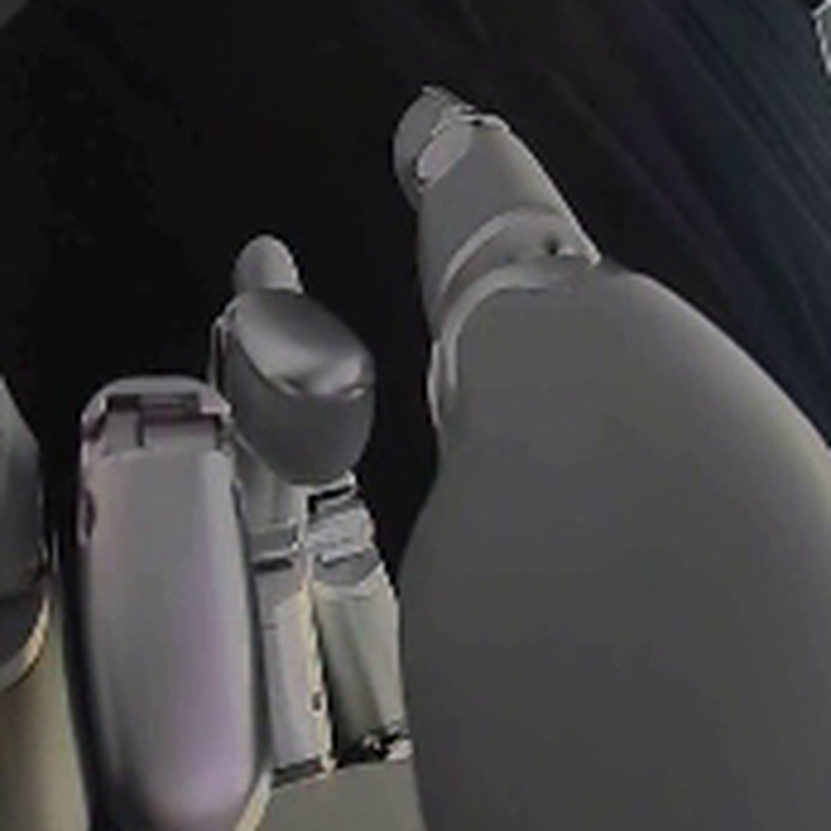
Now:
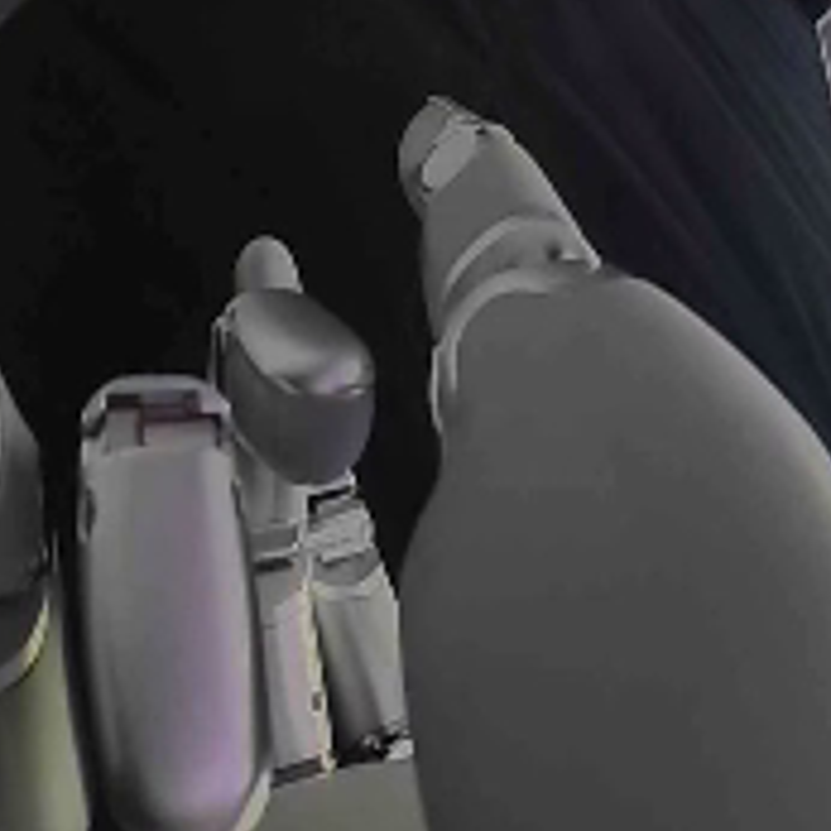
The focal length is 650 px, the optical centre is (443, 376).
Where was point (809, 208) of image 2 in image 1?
[810, 199]
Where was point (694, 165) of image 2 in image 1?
[693, 158]
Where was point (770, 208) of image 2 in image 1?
[771, 200]
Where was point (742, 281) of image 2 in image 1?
[743, 273]
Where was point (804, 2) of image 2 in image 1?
out of view
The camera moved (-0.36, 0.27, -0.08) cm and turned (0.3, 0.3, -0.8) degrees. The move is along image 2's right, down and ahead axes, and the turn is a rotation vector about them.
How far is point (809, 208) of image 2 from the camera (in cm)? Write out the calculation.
Same point in image 1: (810, 199)
Lens distortion: too large to triangulate
Depth ≈ 169.5 cm
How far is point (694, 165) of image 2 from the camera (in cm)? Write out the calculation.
Same point in image 1: (693, 158)
Lens distortion: too large to triangulate
Depth ≈ 129.9 cm
